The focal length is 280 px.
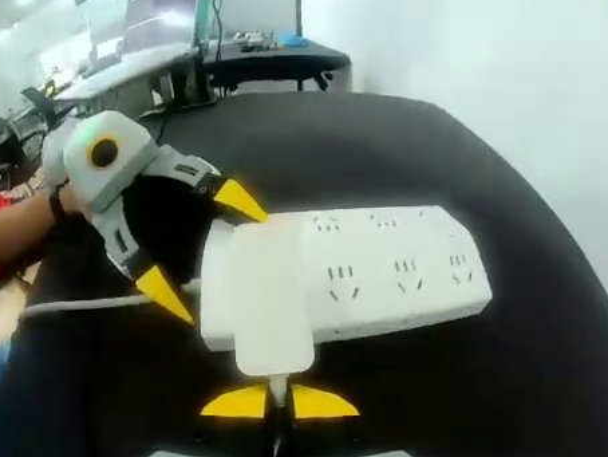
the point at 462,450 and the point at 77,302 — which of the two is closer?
the point at 462,450

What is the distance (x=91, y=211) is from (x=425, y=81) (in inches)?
30.73

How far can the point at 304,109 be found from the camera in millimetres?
485

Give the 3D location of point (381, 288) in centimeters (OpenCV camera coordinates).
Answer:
(4.8, 3.6, 16.8)

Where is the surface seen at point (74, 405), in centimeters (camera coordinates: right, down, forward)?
(-15.5, 11.7, 11.5)

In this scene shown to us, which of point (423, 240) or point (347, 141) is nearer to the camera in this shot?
point (423, 240)

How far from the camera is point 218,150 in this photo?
0.355 meters

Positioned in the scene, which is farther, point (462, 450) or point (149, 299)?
point (149, 299)

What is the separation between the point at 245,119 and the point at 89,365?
414 millimetres

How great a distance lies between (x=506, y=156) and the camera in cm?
41.9

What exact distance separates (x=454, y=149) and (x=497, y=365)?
35.8 centimetres

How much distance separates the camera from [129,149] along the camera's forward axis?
0.588 ft

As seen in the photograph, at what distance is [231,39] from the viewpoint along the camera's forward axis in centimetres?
131.0

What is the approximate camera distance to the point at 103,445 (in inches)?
4.01

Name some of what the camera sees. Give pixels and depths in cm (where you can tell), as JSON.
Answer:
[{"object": "thin cord", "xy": [277, 393]}, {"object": "power strip", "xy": [393, 284], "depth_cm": 17.0}, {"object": "plug block", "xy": [268, 302], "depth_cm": 11.8}]

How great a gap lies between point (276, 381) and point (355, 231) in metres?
0.122

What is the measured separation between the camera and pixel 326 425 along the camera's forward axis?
0.227ft

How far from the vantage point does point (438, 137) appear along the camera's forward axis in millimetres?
440
